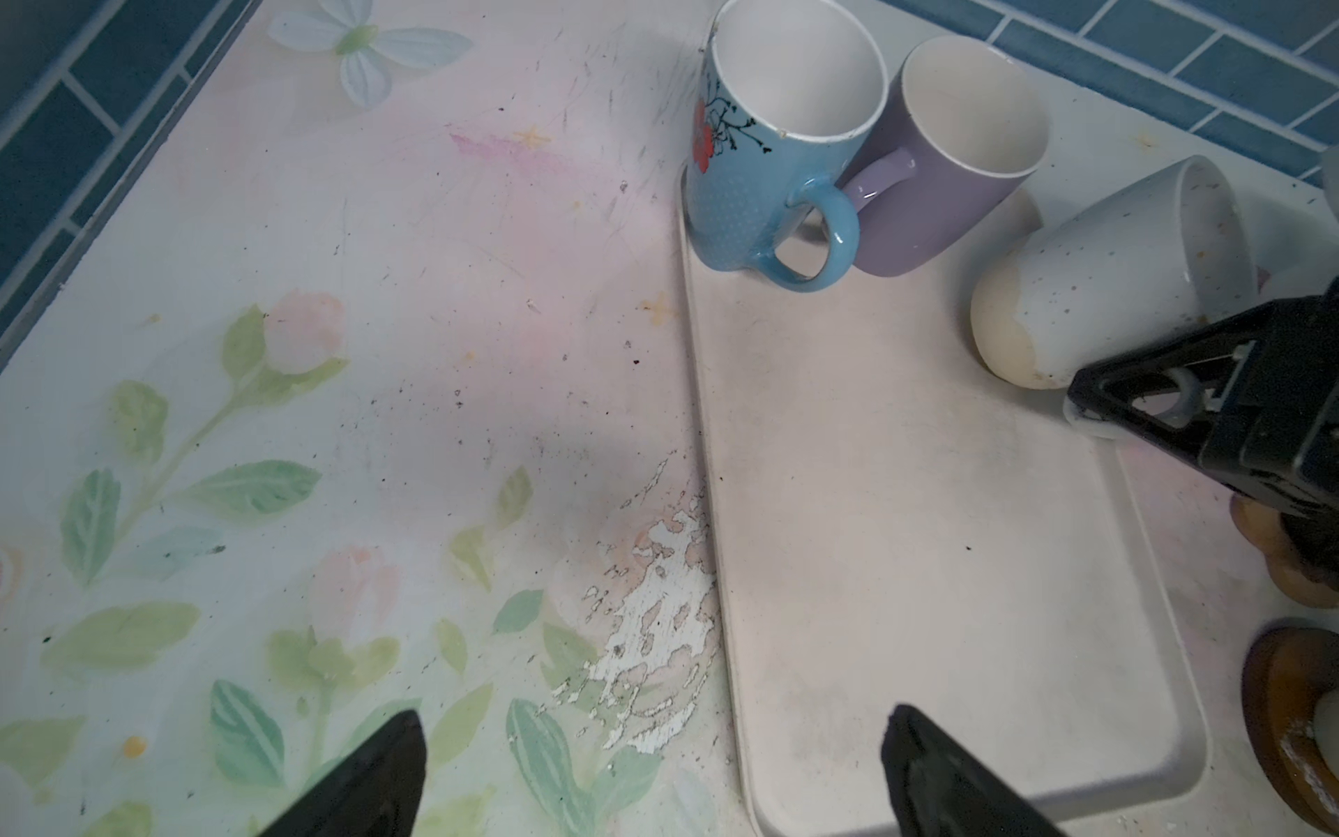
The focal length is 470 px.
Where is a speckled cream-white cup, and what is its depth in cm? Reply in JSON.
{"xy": [1109, 275], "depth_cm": 22.6}
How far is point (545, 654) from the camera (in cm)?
22.8
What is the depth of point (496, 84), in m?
0.309
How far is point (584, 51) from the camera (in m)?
0.328
